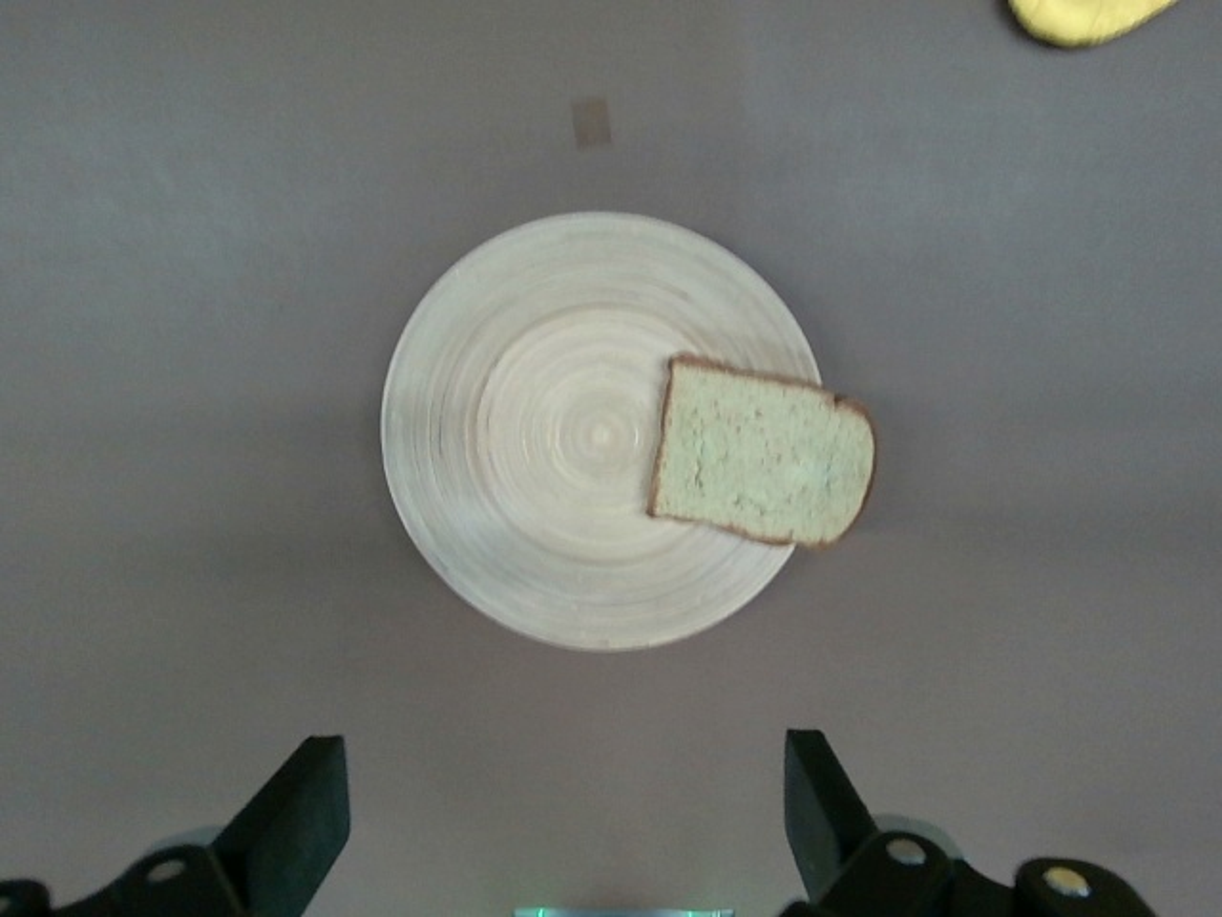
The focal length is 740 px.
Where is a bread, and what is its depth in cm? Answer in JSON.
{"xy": [766, 457], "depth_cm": 48.4}
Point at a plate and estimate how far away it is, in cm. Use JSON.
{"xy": [524, 392], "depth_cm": 52.5}
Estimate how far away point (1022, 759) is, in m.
0.59
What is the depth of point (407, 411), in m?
0.51
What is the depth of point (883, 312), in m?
0.51
